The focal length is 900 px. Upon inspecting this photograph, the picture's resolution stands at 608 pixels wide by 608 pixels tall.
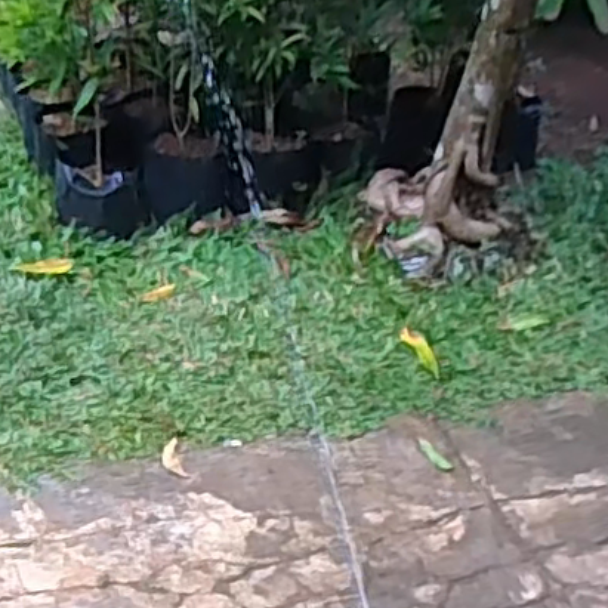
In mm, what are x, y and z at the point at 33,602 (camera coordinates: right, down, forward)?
(-322, 356, 1014)

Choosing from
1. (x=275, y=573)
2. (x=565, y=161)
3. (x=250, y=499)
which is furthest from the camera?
(x=565, y=161)

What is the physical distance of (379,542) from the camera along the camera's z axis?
116.1 centimetres

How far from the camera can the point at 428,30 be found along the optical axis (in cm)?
198.6

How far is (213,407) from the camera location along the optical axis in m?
1.37

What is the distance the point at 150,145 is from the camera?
1.77 metres

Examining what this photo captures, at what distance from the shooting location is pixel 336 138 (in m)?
1.91

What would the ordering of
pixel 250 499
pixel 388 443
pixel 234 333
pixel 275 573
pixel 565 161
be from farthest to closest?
1. pixel 565 161
2. pixel 234 333
3. pixel 388 443
4. pixel 250 499
5. pixel 275 573

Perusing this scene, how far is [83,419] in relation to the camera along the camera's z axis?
1.32 meters

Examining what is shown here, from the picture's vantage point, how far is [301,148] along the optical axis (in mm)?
1857

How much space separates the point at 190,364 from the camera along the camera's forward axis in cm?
145.2

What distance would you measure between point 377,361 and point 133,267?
1.669ft

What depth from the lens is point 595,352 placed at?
157.9cm

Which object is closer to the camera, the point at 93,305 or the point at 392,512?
the point at 392,512

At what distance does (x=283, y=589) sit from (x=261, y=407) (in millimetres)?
363

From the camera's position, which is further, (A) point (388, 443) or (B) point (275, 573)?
(A) point (388, 443)

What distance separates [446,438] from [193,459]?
37.7cm

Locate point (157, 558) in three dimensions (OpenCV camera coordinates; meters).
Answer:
(-0.182, 0.319, 1.094)

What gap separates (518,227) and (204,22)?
2.208 feet

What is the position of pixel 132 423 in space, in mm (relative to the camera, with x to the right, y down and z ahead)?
(-257, 179, 1327)

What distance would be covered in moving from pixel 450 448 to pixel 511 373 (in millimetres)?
224

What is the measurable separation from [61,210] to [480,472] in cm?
92.7

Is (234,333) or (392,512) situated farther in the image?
(234,333)
